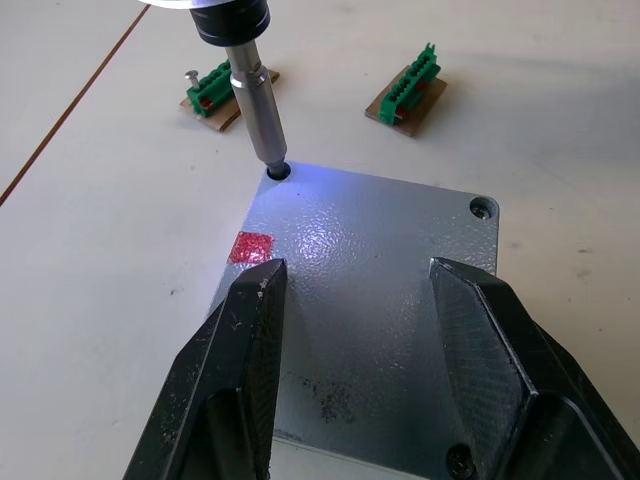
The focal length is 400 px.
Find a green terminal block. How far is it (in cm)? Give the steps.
Pixel: (405, 94)
Opposite edges: (401, 78), (423, 96)
Apparent size = sqrt((423 - 401)**2 + (96 - 78)**2) = 28 px
Physical size ~ 1.4 cm
Depth = focal length * physical size / apparent size = 400 * 1.4 / 28 = 20.0 cm
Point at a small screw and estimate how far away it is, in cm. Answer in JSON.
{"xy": [192, 75], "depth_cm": 19.1}
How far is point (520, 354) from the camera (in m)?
0.061
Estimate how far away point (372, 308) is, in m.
0.095
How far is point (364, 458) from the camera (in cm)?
8.0
